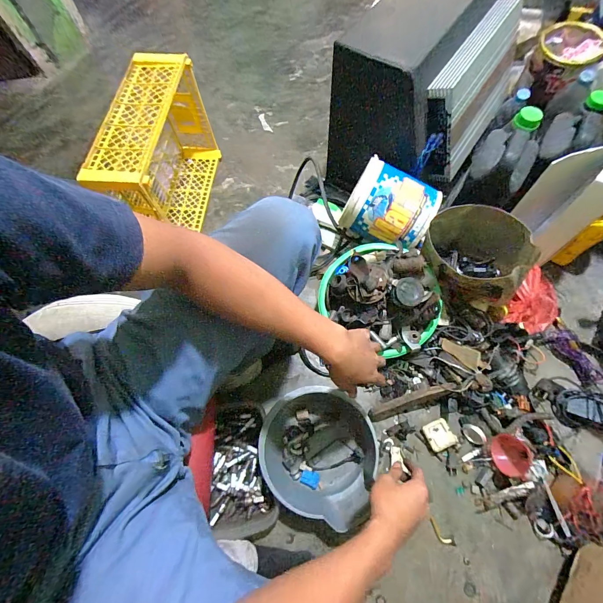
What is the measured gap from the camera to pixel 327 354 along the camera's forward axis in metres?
0.424

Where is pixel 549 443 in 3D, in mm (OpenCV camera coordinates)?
(545, 313, 678)

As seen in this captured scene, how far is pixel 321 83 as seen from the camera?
1.174 metres

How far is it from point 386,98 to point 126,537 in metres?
0.925

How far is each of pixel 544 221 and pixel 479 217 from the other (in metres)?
0.153

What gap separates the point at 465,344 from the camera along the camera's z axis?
741 mm

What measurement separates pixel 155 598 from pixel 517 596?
0.680m

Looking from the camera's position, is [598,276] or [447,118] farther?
[598,276]

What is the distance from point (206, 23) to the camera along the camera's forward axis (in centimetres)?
129.9

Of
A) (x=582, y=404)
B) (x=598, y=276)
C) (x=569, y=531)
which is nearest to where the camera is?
(x=569, y=531)

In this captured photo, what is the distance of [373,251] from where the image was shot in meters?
0.748

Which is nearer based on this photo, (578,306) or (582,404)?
(582,404)

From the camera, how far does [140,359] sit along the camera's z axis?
45.1 centimetres

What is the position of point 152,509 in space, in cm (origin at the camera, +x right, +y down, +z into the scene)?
(-19.9, 27.7, 41.1)

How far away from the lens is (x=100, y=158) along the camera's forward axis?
2.143 ft

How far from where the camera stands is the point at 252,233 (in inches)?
17.25

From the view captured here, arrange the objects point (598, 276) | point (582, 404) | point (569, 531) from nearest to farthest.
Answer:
point (569, 531) < point (582, 404) < point (598, 276)

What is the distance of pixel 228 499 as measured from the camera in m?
0.660

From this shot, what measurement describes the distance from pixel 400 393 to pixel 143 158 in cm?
78.1

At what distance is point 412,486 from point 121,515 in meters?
0.396

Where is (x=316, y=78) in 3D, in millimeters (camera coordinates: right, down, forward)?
(58, -856, 1186)

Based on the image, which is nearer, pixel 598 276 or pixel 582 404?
pixel 582 404

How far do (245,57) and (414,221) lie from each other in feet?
3.637
